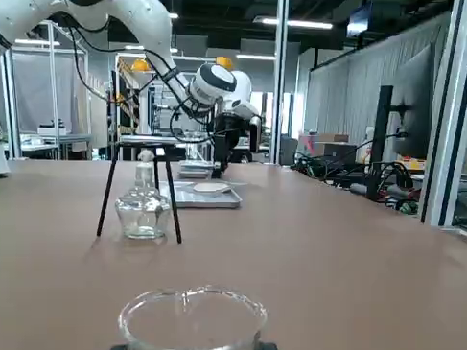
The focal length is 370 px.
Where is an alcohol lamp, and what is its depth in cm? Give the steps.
Location: (143, 209)
Edges: (115, 204), (158, 191)
Span in pixels = √((158 − 115)² + (204 − 191)²) = 45 px
True span ≈ 6.0 cm
Distance = focal length × true span ÷ span in pixels = 370 × 6.0 ÷ 45 = 49.3 cm
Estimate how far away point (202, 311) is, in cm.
16.8
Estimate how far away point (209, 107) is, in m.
0.99
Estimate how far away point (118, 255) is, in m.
0.43
